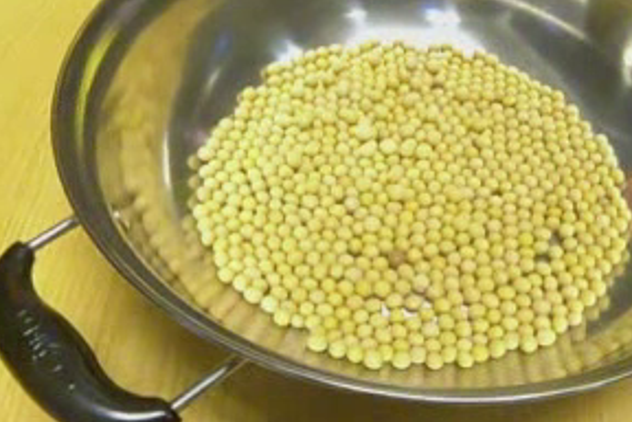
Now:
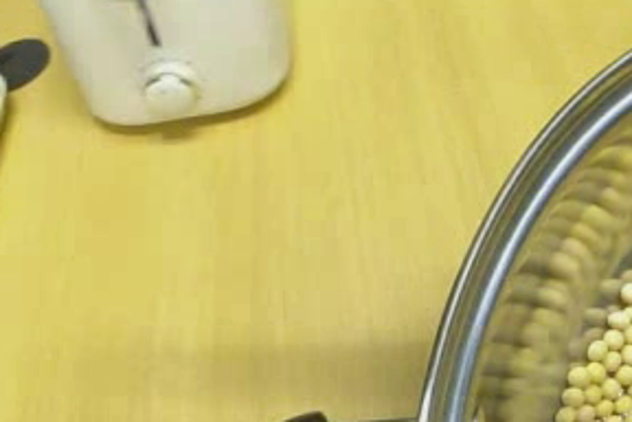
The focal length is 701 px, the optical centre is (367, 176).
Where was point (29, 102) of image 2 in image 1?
out of view
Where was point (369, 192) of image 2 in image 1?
hidden
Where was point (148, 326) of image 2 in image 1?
hidden
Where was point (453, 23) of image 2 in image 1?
out of view
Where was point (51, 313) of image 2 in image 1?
out of view
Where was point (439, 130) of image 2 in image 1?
out of view
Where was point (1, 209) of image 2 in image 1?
out of view
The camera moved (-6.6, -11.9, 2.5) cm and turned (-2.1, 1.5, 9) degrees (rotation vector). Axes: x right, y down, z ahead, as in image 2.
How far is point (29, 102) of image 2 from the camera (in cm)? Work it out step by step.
Same point in image 1: out of view, so can't triangulate
Depth by eye ≈ 40.5 cm
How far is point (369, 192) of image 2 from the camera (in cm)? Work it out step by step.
Same point in image 1: hidden, so can't triangulate
Depth by eye ≈ 35.6 cm
